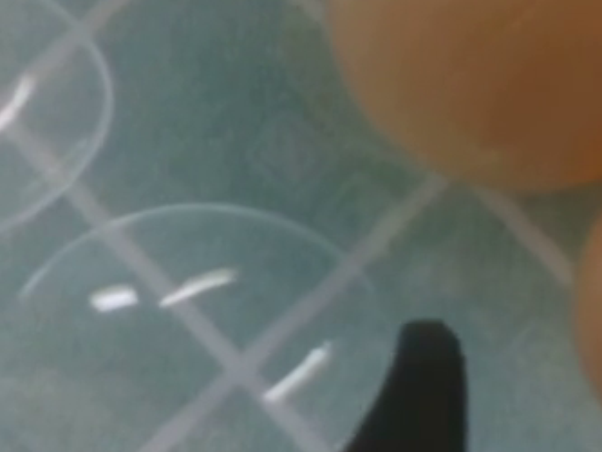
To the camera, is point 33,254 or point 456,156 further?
point 33,254

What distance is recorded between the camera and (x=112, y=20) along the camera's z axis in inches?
5.71

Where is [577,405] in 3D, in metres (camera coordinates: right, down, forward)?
(0.035, 0.023, 0.136)

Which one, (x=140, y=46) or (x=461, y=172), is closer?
(x=461, y=172)

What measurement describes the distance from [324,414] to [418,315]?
0.017m

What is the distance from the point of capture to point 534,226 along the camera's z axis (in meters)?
0.138

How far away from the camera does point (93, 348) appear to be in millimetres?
144

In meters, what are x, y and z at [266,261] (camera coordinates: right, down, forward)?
(-0.004, 0.005, 0.142)

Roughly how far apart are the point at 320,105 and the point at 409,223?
0.063ft

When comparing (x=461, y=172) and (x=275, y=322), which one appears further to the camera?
(x=275, y=322)

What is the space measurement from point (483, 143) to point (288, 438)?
52 mm

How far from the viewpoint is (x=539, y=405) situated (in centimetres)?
13.7

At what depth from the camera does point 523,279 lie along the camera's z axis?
0.138 meters

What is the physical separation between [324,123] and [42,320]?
45 mm

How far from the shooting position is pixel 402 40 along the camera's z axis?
0.108 m

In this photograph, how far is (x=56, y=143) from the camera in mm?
146

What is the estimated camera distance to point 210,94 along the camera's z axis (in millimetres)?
143

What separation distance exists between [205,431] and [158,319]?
1.6cm

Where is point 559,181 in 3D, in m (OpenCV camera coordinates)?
(0.027, -0.005, 0.111)

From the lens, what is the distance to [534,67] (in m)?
0.102
